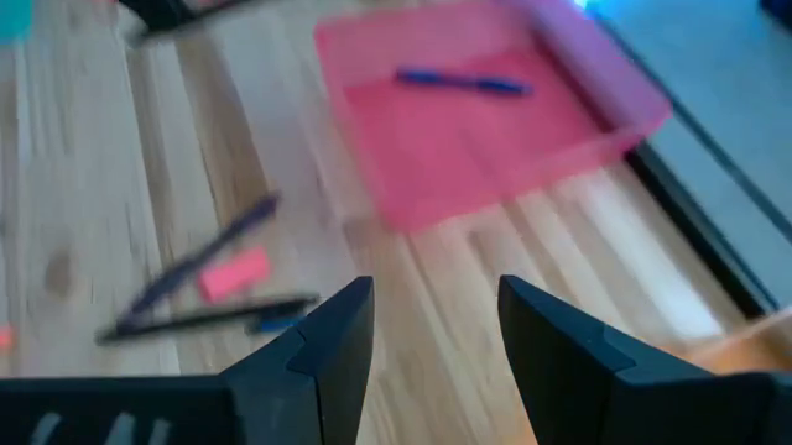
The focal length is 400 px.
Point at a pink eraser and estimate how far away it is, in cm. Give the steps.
Pixel: (235, 276)
Opposite edges: (228, 261), (240, 288)
Size in pixels = √((240 − 228)² + (288 − 261)²) = 30 px
Actual size ≈ 2.2 cm
Depth = focal length × actual size / size in pixels = 400 × 2.2 / 30 = 29.3 cm
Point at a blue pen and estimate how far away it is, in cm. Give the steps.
Pixel: (490, 84)
Opposite edges: (396, 73), (531, 89)
Size in pixels = √((531 − 396)² + (89 − 73)²) = 136 px
Actual size ≈ 13.8 cm
Depth = focal length × actual size / size in pixels = 400 × 13.8 / 136 = 40.6 cm
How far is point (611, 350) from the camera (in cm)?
6.6
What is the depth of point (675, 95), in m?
0.445
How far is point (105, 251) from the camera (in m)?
0.288
